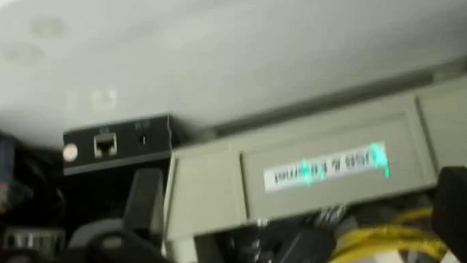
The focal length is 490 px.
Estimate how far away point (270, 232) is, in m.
0.336
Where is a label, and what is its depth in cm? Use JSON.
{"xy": [327, 169], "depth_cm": 28.7}
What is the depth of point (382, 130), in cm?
28.5
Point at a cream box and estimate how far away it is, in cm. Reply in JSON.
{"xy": [207, 192], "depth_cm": 30.4}
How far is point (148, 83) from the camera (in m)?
0.310
